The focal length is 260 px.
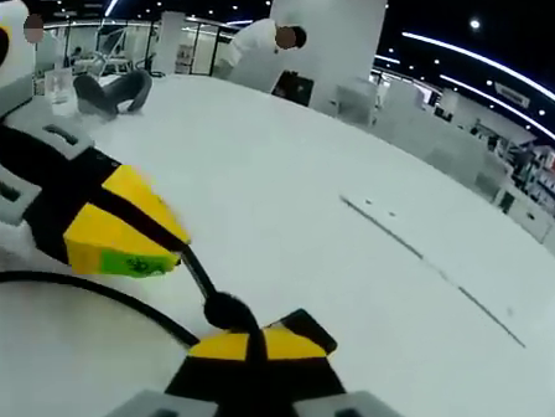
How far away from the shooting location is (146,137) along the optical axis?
1.205 feet

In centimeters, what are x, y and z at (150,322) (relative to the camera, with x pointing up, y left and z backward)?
(-6.4, 6.9, -12.3)

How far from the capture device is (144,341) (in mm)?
112

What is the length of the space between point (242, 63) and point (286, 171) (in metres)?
1.596

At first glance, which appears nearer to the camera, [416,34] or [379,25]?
[379,25]

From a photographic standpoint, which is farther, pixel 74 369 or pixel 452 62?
pixel 452 62

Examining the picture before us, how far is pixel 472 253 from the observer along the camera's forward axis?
0.299 m

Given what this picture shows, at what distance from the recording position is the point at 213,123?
522 millimetres

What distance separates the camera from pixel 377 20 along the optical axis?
270.4 cm

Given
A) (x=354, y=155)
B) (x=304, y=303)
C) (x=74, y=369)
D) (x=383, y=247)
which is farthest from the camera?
(x=354, y=155)

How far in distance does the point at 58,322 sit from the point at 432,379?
0.770 feet

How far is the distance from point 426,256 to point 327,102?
3.012m

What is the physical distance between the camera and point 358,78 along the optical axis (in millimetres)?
2427

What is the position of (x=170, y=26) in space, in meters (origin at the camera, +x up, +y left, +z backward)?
(5.232, 2.941, -5.683)

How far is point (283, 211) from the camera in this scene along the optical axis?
26.9 centimetres

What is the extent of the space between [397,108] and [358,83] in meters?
1.815

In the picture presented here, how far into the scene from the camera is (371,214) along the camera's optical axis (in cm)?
31.6

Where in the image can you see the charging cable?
(15, 277)
